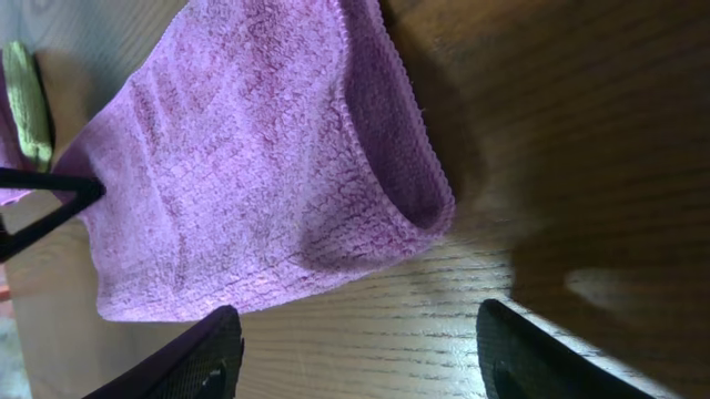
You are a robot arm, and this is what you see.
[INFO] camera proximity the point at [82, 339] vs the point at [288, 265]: point at [288, 265]
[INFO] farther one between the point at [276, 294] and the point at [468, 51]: point at [276, 294]
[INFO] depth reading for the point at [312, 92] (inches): 5
